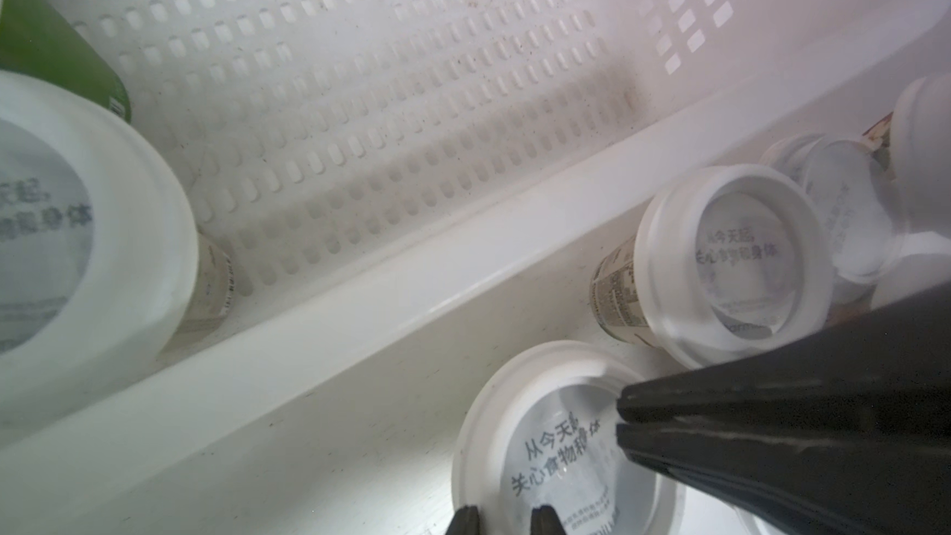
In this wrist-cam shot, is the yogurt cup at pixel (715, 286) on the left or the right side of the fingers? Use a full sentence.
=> To center on the yogurt cup at pixel (715, 286), the arm must translate right.
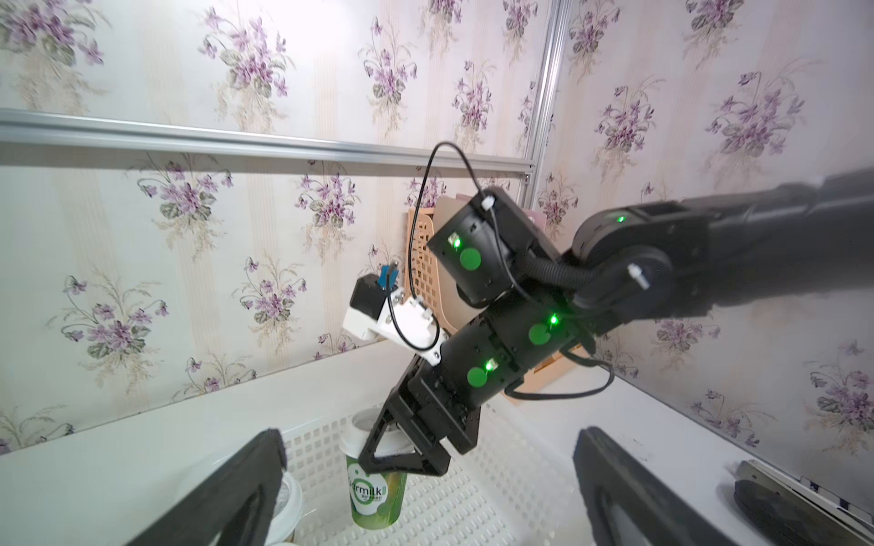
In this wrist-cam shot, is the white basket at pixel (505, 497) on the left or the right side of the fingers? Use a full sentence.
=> To center on the white basket at pixel (505, 497), the arm must translate right.
